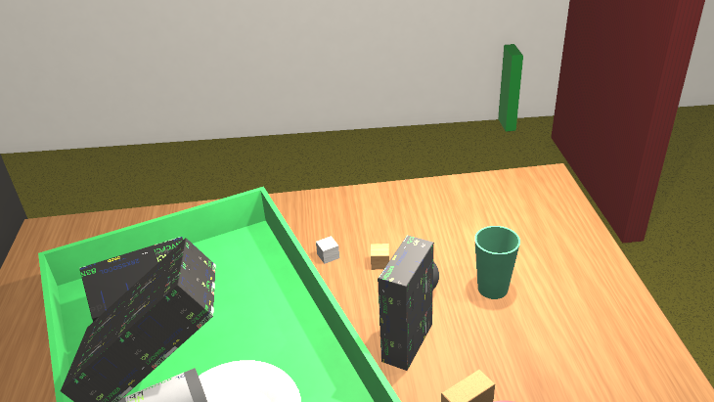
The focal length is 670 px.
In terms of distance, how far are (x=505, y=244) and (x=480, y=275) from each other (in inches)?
2.59

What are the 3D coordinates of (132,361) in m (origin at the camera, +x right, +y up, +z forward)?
(-0.283, -0.202, 0.851)

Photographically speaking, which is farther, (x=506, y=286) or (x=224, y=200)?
(x=224, y=200)

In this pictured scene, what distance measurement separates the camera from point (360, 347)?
0.931 m

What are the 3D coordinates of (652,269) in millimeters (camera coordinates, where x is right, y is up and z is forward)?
(1106, -256, 2501)

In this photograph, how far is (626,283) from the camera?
1.111 m

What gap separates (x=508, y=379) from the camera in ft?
3.174

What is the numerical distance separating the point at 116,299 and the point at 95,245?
0.169 m

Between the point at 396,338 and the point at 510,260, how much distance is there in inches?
8.87

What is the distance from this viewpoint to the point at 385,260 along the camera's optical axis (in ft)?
3.796

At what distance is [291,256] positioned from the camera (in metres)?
1.168

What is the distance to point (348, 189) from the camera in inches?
53.96

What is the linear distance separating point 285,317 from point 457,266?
0.310m

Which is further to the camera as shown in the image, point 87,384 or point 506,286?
point 506,286

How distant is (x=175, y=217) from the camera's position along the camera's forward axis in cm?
120.4

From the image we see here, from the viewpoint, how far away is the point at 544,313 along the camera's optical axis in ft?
3.498
